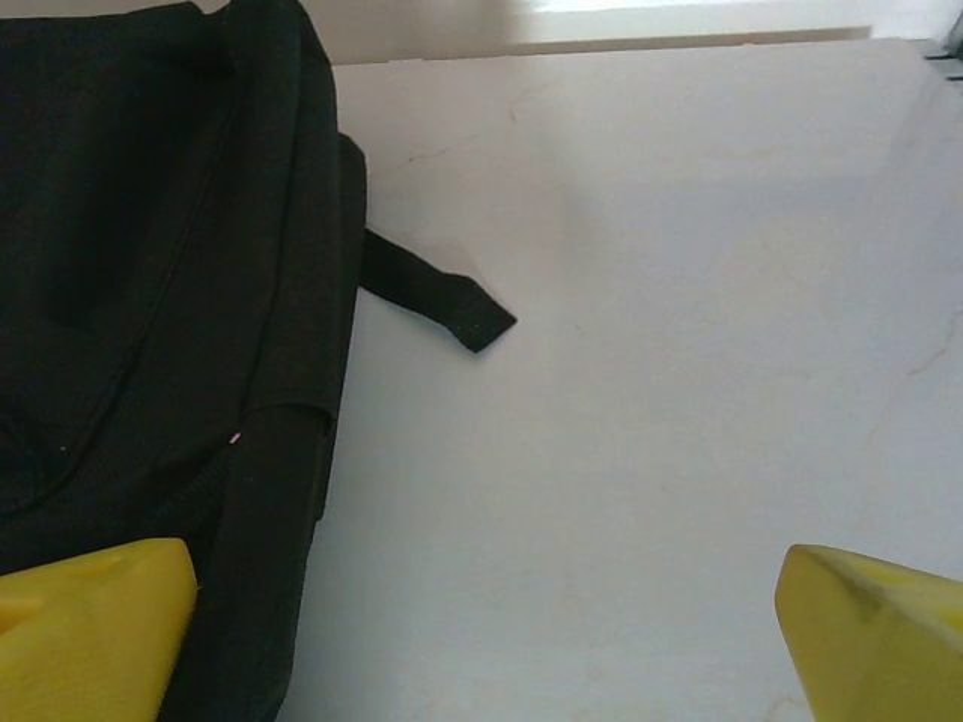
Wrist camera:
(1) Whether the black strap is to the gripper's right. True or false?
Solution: false
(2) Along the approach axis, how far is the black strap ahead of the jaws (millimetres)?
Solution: 147
